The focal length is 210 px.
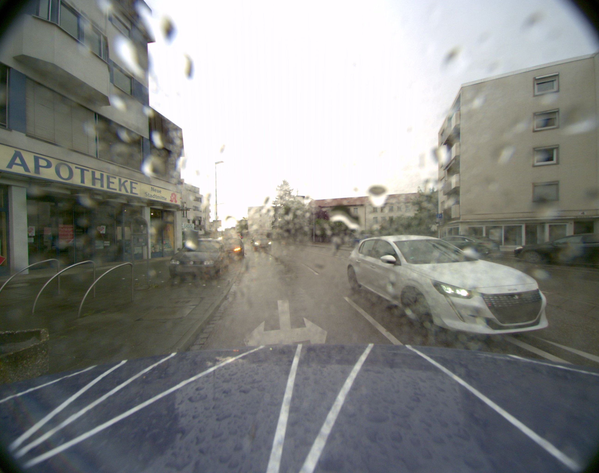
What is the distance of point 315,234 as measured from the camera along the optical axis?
140ft

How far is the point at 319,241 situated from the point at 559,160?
99.4 ft

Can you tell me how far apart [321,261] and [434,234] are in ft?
91.8

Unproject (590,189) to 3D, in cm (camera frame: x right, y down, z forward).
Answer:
(2123, -364, 1540)

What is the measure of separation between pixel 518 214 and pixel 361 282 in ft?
66.5

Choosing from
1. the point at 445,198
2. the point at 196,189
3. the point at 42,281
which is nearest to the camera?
the point at 42,281

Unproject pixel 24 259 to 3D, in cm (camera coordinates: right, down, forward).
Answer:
(-958, 72, 730)

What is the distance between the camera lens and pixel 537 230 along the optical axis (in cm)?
1707

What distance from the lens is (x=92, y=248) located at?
1042cm

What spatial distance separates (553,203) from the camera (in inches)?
637

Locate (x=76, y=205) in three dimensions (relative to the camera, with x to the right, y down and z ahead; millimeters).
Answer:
(-10563, -1557, 9914)

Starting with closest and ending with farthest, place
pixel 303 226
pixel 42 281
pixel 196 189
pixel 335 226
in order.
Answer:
1. pixel 42 281
2. pixel 335 226
3. pixel 303 226
4. pixel 196 189

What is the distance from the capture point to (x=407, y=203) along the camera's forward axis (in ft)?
169

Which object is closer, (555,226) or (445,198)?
(555,226)

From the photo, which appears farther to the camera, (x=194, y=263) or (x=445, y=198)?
(x=445, y=198)

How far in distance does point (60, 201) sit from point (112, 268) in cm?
362

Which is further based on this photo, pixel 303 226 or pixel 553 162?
pixel 303 226

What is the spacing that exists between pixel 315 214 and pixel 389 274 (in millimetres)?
46396

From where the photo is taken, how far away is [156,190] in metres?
12.5

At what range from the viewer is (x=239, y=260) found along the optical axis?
1366 centimetres

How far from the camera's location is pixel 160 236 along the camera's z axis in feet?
43.3

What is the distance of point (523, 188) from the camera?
16813 mm

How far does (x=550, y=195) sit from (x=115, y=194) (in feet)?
94.6
